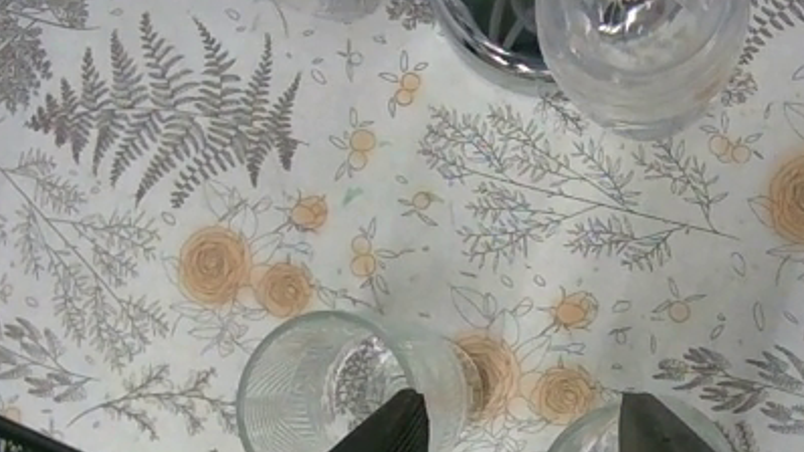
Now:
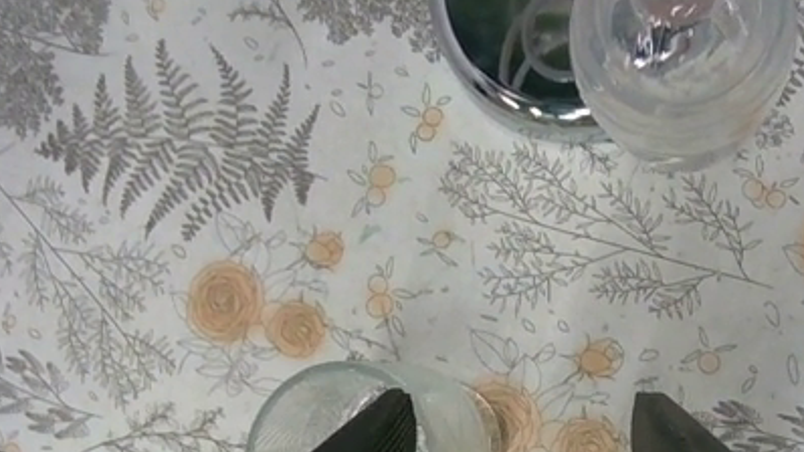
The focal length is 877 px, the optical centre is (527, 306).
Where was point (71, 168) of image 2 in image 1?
[61, 140]
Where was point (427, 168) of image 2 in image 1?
[406, 132]
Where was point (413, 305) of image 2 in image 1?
[395, 264]
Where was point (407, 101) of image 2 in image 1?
[385, 68]
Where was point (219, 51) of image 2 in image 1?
[202, 23]
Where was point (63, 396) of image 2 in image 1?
[61, 361]
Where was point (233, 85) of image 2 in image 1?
[216, 56]
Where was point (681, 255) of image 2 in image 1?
[651, 209]
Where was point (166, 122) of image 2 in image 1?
[153, 93]
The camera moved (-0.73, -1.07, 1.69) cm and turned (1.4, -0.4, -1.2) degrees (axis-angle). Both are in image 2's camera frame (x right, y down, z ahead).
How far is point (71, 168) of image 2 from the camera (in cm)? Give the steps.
Match in image 1: (61, 140)
Lens distortion: small
Corrected for the turn = (61, 140) rotated by (-1.4, 0.4, 1.2) degrees = (74, 153)
Shift in y = 153 - 168 = -15 px
Pixels from centre = 153 - 306 = -153 px
Depth = (focal length · move down - pixels from centre · move ahead) / shift = (877 · (-1.07) - (-153) · 1.69) / (-15) = (-938.39 - (-258.57)) / (-15) = -679.82 / (-15) = 45.3 cm
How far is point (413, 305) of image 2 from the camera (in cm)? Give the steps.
Match in image 1: (395, 264)
Lens distortion: small
Corrected for the turn = (395, 264) rotated by (-1.4, 0.4, 1.2) degrees = (402, 283)
Shift in y = 283 - 305 = -22 px
Pixels from centre = 283 - 306 = -23 px
Depth = (focal length · move down - pixels from centre · move ahead) / shift = (877 · (-1.07) - (-23) · 1.69) / (-22) = (-938.39 - (-38.87)) / (-22) = -899.52 / (-22) = 40.9 cm
